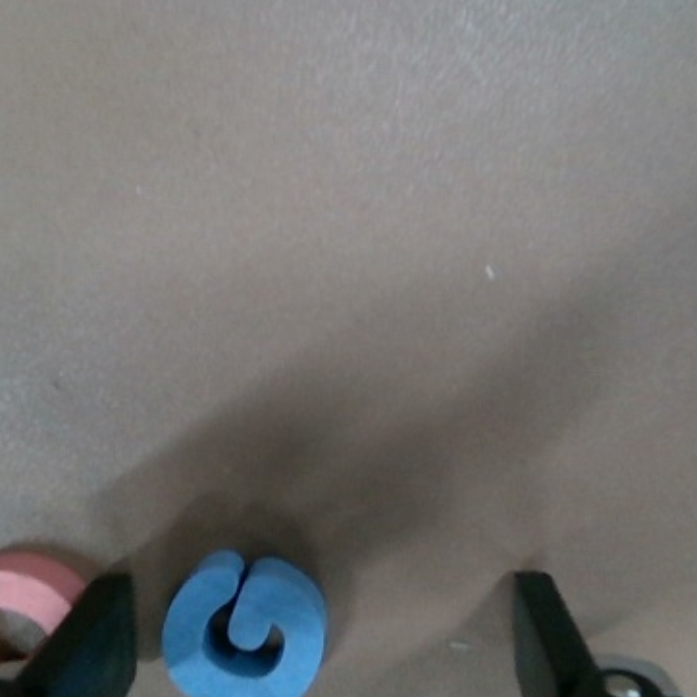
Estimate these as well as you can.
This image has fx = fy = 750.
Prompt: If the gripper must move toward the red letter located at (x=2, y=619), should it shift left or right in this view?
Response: Left

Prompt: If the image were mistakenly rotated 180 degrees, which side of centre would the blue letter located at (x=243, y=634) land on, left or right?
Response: Right

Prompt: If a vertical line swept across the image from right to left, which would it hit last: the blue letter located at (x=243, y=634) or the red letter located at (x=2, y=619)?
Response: The red letter

